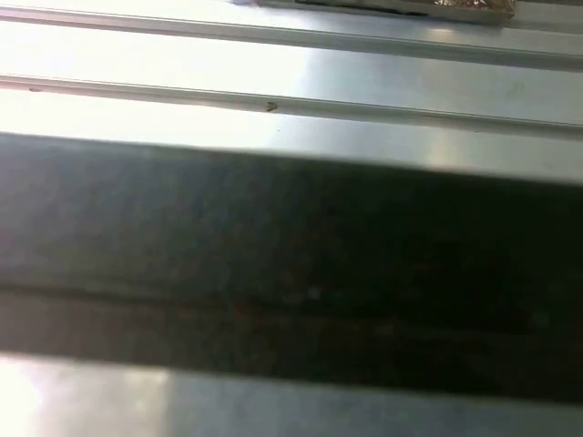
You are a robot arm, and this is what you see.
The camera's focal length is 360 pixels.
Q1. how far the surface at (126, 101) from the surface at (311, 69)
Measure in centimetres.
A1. 10.5 cm

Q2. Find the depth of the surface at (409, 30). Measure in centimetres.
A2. 20.2 cm

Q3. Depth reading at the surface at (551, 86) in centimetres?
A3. 20.0 cm

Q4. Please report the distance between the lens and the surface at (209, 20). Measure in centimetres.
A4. 20.2 cm

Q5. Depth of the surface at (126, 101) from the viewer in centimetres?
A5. 20.0 cm

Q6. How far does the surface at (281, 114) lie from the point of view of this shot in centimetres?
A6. 20.1 cm

